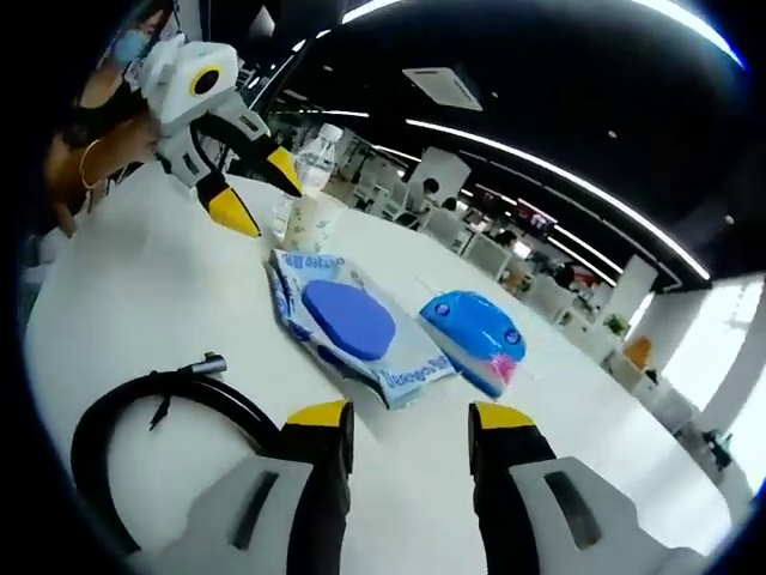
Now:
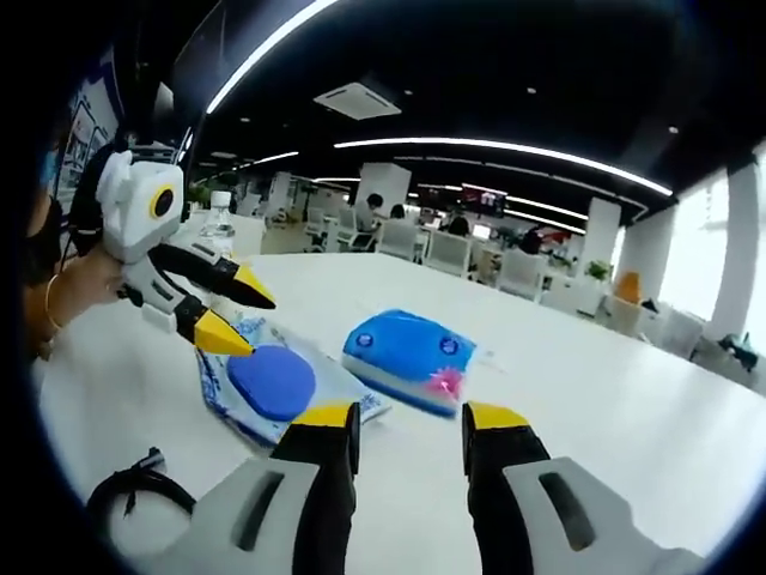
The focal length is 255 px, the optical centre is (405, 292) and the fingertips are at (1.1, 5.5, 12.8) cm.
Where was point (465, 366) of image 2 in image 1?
[521, 357]
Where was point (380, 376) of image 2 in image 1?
[448, 345]
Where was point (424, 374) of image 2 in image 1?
[485, 354]
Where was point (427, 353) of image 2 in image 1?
[493, 338]
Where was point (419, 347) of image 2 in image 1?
[487, 330]
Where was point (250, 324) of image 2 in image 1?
[328, 260]
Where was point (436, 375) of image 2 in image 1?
[495, 358]
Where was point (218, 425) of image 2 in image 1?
[290, 346]
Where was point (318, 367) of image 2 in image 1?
[398, 319]
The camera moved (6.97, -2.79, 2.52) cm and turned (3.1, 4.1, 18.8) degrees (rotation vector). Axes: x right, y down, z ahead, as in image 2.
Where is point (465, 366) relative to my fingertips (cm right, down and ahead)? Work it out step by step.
In image 1: (521, 357)
Lens distortion: too large to triangulate
Depth by eye ≈ 24.5 cm
Right of the camera ≈ 6.0 cm
Down from the camera ≈ 7.4 cm
Offset = (right, down, depth) - fingertips = (6.0, 7.4, 24.5) - (1.1, 5.5, 12.8) = (4.9, 1.9, 11.7) cm
If I closed now, would that point be between the fingertips? no
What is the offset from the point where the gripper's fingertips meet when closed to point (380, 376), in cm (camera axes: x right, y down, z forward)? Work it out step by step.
In image 1: (448, 345)
Lens distortion: small
With the camera's turn undone = (448, 345) rotated by (-3.1, -4.1, -18.8) degrees = (447, 345)
Disparity in x = 447 - 380 = 67 px
Pixels from centre = 447 - 405 = 42 px
Depth = (focal length * move right - pixels from centre * move ahead) / disparity = (255 * 6.97 - 42 * 2.52) / 67 = (1777.35 - 105.84) / 67 = 1671.51 / 67 = 24.9 cm
Right of the camera ≈ -2.6 cm
Down from the camera ≈ 8.6 cm
Offset = (right, down, depth) - fingertips = (-2.6, 8.6, 24.9) - (1.1, 5.5, 12.8) = (-3.7, 3.1, 12.1) cm
If I closed now, would that point be between the fingertips? no
